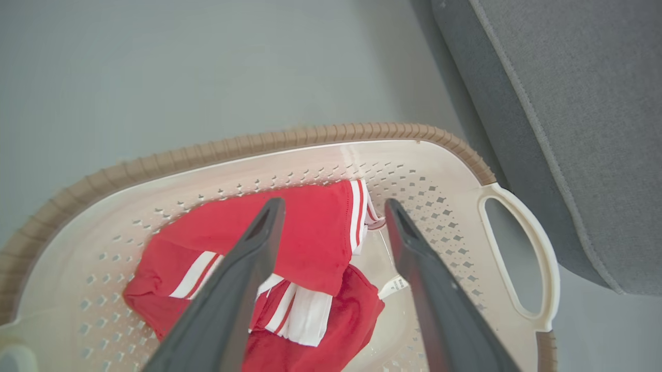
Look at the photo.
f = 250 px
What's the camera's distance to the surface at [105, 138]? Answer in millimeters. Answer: 240 millimeters
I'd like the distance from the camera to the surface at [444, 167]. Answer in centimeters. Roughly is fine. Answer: 21 centimeters
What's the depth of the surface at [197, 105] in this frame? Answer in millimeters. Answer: 279 millimeters
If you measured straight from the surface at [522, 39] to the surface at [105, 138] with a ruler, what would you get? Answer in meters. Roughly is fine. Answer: 0.46 meters
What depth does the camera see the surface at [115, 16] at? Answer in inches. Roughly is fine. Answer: 10 inches
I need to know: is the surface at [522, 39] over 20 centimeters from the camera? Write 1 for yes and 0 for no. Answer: 1
